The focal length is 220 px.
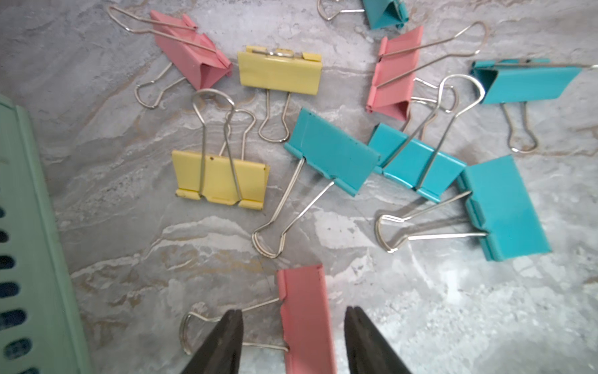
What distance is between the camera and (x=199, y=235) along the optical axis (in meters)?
0.122

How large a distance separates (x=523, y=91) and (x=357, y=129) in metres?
0.101

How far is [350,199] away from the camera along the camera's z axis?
0.430ft

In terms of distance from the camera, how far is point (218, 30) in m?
0.150

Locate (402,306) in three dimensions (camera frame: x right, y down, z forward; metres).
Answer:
(0.056, 0.060, 0.121)

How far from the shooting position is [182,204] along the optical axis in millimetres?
126

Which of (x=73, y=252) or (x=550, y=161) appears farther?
(x=550, y=161)

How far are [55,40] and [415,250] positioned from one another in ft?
0.842

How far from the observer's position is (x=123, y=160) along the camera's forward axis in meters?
0.129

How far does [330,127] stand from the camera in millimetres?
119

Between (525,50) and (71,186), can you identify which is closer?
(71,186)

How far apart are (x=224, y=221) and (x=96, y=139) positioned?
0.091 m

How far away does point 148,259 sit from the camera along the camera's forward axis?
0.388 ft

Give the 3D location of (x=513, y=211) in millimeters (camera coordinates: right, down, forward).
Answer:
(111, 12, 119)

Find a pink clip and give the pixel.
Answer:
(309, 326)

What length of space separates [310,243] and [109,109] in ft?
0.470

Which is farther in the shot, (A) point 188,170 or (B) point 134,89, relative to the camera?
(B) point 134,89

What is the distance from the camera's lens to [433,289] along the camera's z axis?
0.406 ft
